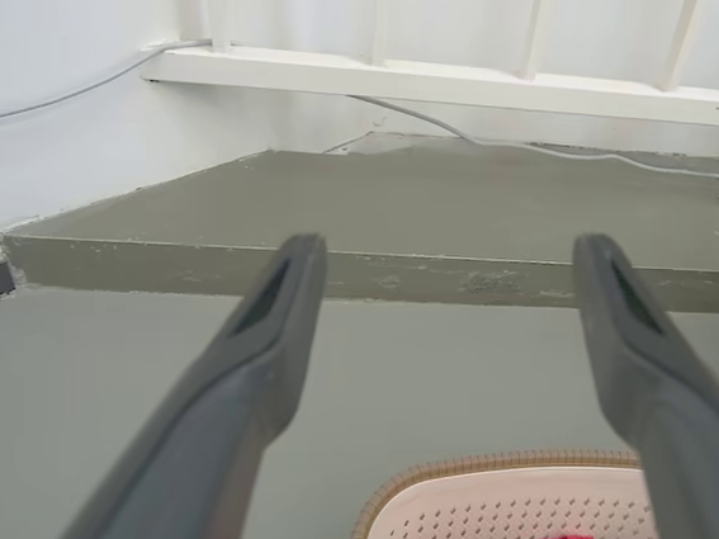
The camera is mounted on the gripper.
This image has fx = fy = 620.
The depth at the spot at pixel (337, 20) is 87.9 cm.
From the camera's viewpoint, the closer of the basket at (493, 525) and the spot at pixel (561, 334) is the basket at (493, 525).
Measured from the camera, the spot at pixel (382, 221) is 80.2 cm away.
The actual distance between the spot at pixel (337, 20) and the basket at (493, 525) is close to 69.5 cm.
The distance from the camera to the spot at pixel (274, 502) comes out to 57.8 cm.
